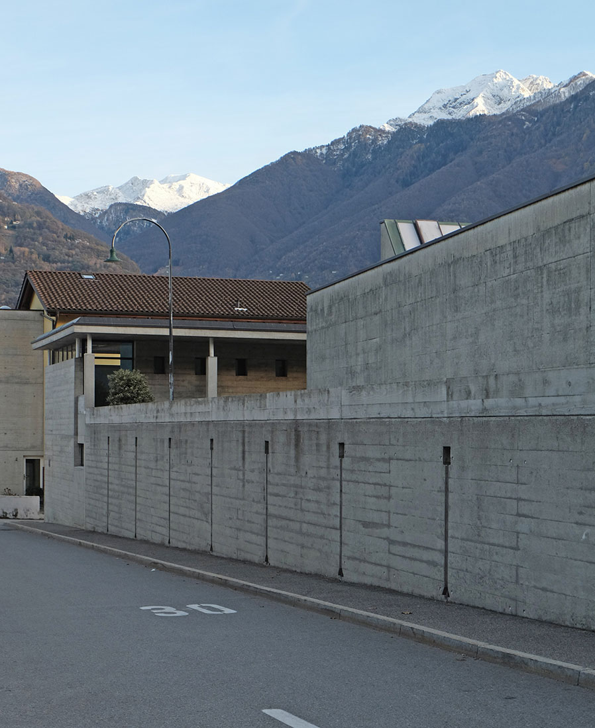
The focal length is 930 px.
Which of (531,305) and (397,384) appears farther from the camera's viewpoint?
(531,305)

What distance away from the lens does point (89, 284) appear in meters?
54.3

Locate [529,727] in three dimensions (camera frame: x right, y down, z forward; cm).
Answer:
(184, 290, 743)

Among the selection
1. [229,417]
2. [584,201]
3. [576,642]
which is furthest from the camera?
[229,417]

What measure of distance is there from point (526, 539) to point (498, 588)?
940mm

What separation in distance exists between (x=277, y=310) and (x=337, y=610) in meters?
40.0

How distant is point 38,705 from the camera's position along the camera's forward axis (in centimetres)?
822

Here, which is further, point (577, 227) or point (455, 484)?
point (577, 227)

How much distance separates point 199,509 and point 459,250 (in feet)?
32.6

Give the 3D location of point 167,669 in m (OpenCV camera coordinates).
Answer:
(-1.35, 3.18, 9.70)

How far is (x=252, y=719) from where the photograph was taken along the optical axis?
302 inches

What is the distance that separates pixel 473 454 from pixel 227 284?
1763 inches

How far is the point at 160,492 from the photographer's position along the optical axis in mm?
29766

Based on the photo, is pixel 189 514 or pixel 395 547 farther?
pixel 189 514

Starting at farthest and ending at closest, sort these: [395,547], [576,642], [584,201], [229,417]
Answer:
[229,417] → [584,201] → [395,547] → [576,642]

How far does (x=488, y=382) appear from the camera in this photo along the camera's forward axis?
12773mm

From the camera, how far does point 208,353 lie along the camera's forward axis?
46500 millimetres

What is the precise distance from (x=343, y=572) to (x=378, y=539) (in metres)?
1.56

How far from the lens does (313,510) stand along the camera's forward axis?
18.6 meters

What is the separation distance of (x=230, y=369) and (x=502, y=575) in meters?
34.8

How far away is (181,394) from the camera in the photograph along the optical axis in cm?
4578

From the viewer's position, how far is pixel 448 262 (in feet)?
80.6

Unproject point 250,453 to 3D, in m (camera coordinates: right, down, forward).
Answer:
(-1.12, 2.11, 22.08)
